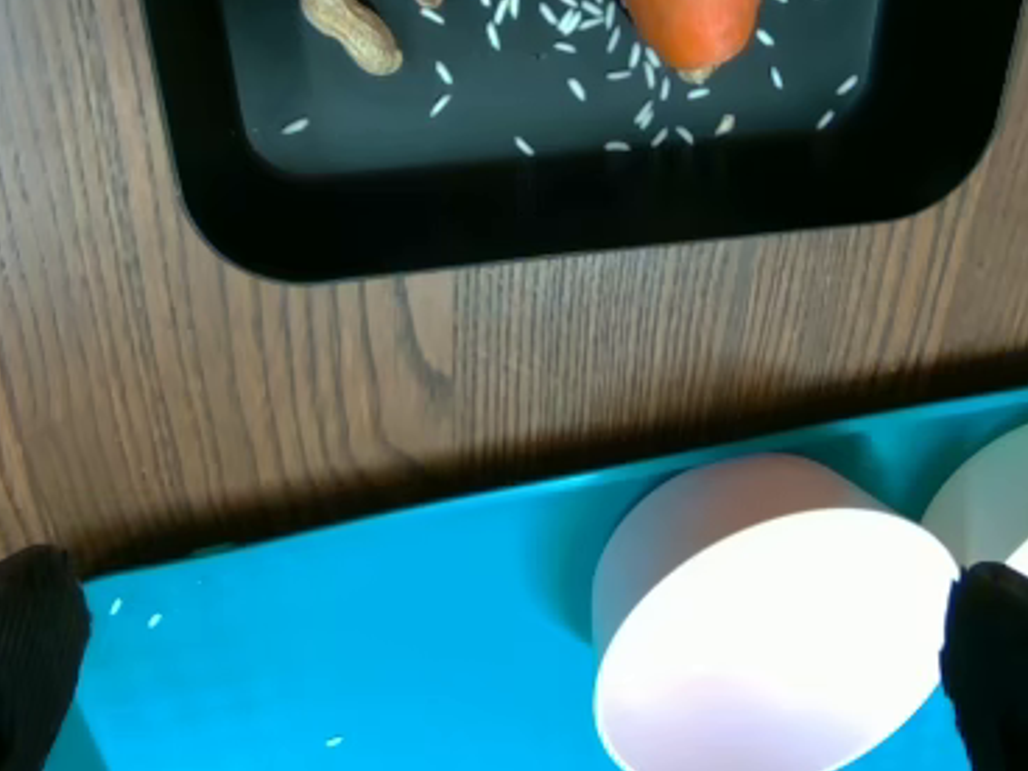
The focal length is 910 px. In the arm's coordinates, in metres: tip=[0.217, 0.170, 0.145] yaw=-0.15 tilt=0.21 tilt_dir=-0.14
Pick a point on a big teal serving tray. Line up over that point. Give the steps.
Big teal serving tray: at (367, 646)
Going straight down, the gripper lands at: (388, 152)
Offset right in the picture: about -0.015 m
Offset up in the picture: about -0.171 m
Picture right, in the arm's axes = (cos(yaw), sin(yaw)) = (cos(-0.15), sin(-0.15)) = (0.989, -0.149)
Picture up, in the arm's axes = (-sin(yaw), cos(yaw)) = (0.149, 0.989)
Move = offset right * picture right + offset up * picture up = -0.015 * (0.989, -0.149) + (-0.171) * (0.149, 0.989) = (-0.040, -0.167) m
Goal = tip + move = (0.217, 0.170) + (-0.040, -0.167) = (0.177, 0.003) m
Distance to move = sqrt((-0.040)^2 + (-0.167)^2) = 0.172 m
Lined up already (within 0.02 m)? 0.172 >= 0.02, so no
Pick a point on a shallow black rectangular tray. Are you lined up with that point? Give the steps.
Shallow black rectangular tray: at (392, 199)
Going straight down, the gripper lands at: (388, 152)
Offset right in the picture: about 0.001 m
Offset up in the picture: about -0.010 m
Picture right, in the arm's axes = (cos(yaw), sin(yaw)) = (cos(-0.15), sin(-0.15)) = (0.989, -0.149)
Picture up, in the arm's axes = (-sin(yaw), cos(yaw)) = (0.149, 0.989)
Move = offset right * picture right + offset up * picture up = 0.001 * (0.989, -0.149) + (-0.010) * (0.149, 0.989) = (-0.001, -0.010) m
Goal = tip + move = (0.217, 0.170) + (-0.001, -0.010) = (0.216, 0.160) m
Distance to move = sqrt((-0.001)^2 + (-0.010)^2) = 0.010 m
Lined up (within 0.02 m)? 0.010 < 0.02, so yes
